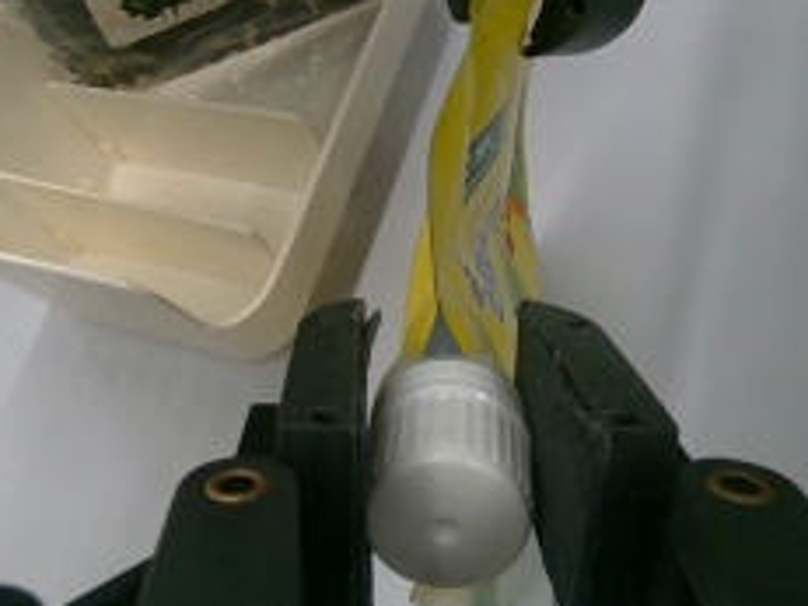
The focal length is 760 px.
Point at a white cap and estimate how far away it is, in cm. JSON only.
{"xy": [449, 499], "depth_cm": 8.5}
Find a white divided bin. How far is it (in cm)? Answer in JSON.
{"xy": [190, 246], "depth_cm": 30.0}
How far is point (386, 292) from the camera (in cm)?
31.3
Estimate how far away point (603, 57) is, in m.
0.332
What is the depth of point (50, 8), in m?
0.275
